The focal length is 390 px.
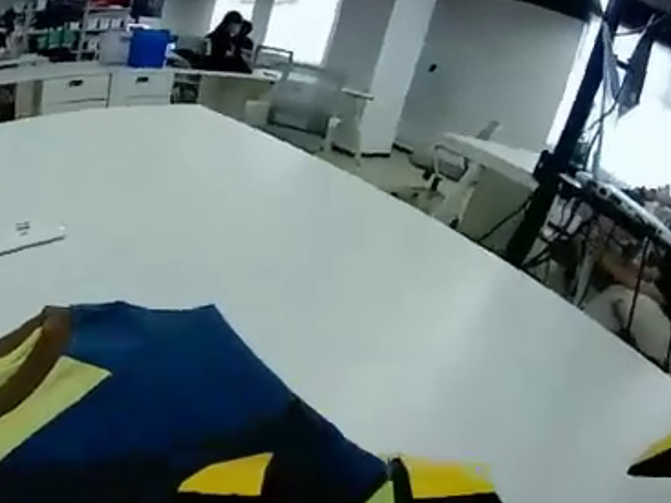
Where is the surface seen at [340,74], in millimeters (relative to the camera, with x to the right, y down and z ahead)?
(41, -1282, 2583)

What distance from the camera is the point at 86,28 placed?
12.983 feet

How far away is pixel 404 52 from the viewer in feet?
13.568

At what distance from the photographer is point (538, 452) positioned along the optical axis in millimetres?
200

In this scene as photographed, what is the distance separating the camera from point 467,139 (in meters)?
2.051

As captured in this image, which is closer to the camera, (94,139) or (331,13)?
(94,139)

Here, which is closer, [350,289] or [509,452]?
[509,452]

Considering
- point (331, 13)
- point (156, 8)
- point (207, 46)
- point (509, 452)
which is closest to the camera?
point (509, 452)

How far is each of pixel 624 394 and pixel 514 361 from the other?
0.140 meters

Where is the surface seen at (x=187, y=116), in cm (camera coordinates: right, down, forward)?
(-32.5, -30.9, 78.3)

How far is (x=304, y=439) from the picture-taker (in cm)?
16.9

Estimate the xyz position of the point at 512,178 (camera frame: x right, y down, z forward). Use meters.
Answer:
(0.840, -0.367, 1.690)

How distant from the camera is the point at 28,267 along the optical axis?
23.2 cm

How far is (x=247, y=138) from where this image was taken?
69.5cm

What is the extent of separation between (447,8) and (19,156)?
5.475 metres

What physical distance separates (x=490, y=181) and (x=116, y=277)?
8.916 ft

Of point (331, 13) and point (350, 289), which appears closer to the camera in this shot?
point (350, 289)

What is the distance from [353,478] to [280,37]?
6.197 m

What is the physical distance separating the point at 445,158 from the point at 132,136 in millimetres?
2619

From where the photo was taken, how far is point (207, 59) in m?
2.283

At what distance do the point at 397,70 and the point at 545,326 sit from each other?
14.766 feet

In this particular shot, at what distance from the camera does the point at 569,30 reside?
350.0 cm

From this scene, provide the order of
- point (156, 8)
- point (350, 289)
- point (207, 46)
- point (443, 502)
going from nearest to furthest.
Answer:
point (443, 502) < point (350, 289) < point (207, 46) < point (156, 8)
